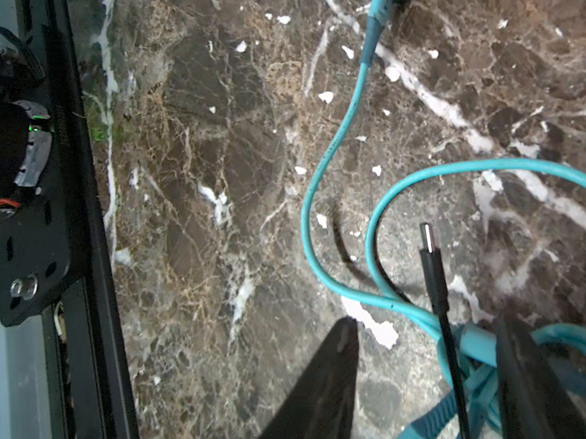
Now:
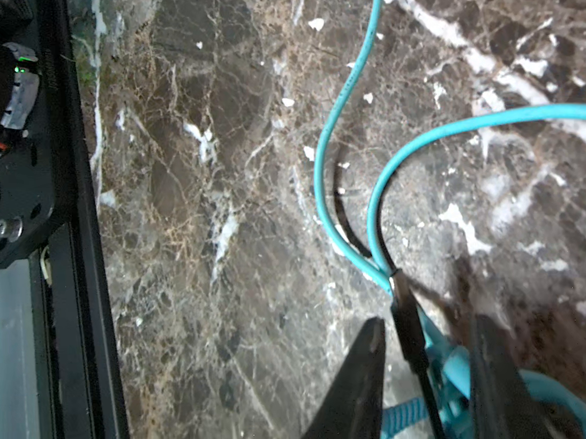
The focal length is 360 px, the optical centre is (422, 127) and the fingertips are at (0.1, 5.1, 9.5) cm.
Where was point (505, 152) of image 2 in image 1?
[504, 228]
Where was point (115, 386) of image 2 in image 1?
out of view
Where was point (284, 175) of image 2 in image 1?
[298, 241]
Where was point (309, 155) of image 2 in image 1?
[322, 222]
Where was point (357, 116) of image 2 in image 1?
[367, 187]
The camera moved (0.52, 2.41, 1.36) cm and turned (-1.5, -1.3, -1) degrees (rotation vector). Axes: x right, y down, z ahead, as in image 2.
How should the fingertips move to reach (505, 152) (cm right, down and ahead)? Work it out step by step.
In image 1: (504, 228)
Lens distortion: small, but non-square pixels can throw off triangulation
Estimated depth ~ 11.9 cm
Right of the camera = (x - centre x) * depth / focal length = (505 - 422) * 11.9 / 360 = 2.7 cm
Down from the camera = (y - centre y) * depth / focal length = (152 - 127) * 11.9 / 360 = 0.8 cm
Offset = (right, down, depth) - fingertips = (2.7, 0.8, 11.9) - (0.1, 5.1, 9.5) = (2.6, -4.3, 2.4) cm
Would closing now pinch that exact spot? no
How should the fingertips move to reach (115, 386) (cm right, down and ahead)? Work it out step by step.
In image 1: out of view, so can't triangulate
Estimated depth ~ 16.9 cm
Right of the camera ~ -14.5 cm
Down from the camera ~ 11.3 cm
Offset = (right, down, depth) - fingertips = (-14.5, 11.3, 16.9) - (0.1, 5.1, 9.5) = (-14.6, 6.2, 7.4) cm
Would closing now pinch that exact spot? no
